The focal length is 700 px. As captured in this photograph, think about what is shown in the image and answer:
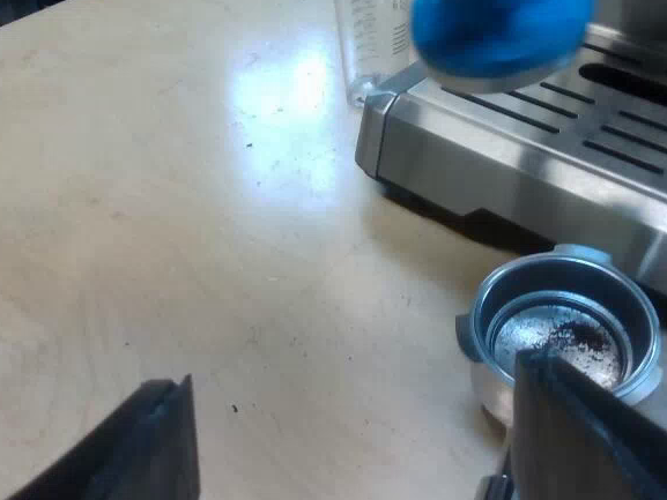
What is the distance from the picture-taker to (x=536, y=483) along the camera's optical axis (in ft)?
0.360

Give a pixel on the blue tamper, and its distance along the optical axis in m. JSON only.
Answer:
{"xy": [503, 19], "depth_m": 0.184}

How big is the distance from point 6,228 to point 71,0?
30.6cm

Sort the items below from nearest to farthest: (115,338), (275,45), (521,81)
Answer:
(521,81) → (115,338) → (275,45)

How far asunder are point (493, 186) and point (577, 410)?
24.0 centimetres

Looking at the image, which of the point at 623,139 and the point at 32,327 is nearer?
the point at 623,139

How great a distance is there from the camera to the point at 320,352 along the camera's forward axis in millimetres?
311

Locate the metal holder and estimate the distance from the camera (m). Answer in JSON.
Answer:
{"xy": [567, 330], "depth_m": 0.249}

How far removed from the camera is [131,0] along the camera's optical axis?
2.000ft

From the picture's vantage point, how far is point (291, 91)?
0.477 meters

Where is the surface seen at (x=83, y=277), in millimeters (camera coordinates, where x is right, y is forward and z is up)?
(-126, 360, -14)

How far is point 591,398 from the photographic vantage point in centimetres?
9.5

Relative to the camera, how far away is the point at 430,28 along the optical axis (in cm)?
19.6

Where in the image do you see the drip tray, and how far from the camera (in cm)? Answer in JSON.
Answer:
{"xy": [567, 117], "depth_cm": 33.0}

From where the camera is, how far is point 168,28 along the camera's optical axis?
22.23 inches

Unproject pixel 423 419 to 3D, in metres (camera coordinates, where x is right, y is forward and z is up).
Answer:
(0.036, 0.282, -0.068)

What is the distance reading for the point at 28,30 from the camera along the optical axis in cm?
58.2

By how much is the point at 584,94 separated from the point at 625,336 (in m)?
0.149

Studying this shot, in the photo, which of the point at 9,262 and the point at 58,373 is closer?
the point at 58,373

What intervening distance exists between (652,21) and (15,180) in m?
0.367

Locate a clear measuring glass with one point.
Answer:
[370, 24]
